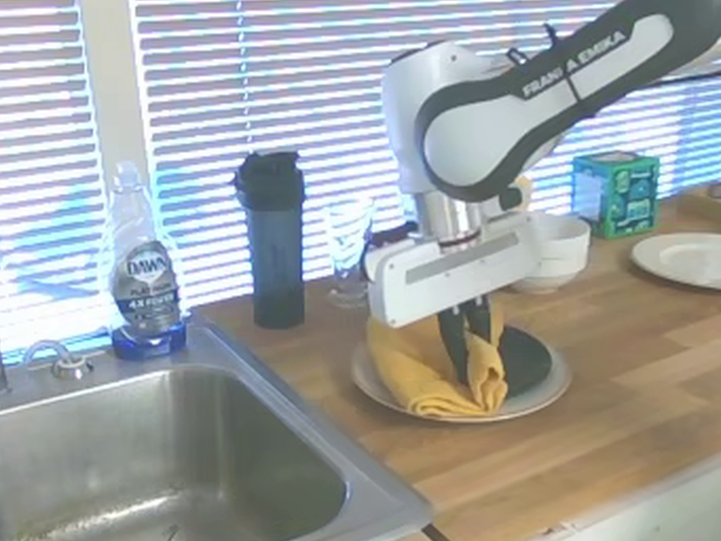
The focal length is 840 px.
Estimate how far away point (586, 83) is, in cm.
63.2
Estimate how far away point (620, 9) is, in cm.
60.9
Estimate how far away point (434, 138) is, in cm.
69.5
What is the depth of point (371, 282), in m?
0.85
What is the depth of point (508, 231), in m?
0.88
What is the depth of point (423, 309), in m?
0.85
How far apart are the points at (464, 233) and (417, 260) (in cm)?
5.5
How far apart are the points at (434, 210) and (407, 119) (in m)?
0.09
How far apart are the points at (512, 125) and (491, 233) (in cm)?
21.3
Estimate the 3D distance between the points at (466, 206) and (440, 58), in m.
0.14
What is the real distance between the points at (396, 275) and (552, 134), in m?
0.23
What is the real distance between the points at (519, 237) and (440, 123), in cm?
23.7
